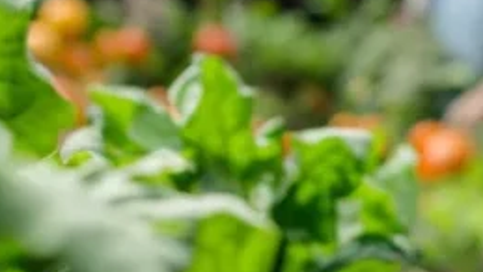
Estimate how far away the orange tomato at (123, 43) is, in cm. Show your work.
Endpoints: (94, 45), (152, 45)
True span ~ 28.6 cm
Span in pixels = 152 - 94 = 58 px
Focal length ~ 1300 px
Distance = focal length * true span / span in pixels = 1300 * 28.6 / 58 = 641.0 cm
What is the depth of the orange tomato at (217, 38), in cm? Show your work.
Endpoints: (192, 43), (237, 43)
True span ~ 22.1 cm
Span in pixels = 237 - 192 = 45 px
Distance = focal length * true span / span in pixels = 1300 * 22.1 / 45 = 638.4 cm
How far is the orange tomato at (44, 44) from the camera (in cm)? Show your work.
Endpoints: (43, 19), (43, 63)
True span ~ 19.5 cm
Span in pixels = 63 - 19 = 44 px
Distance = focal length * true span / span in pixels = 1300 * 19.5 / 44 = 576.1 cm
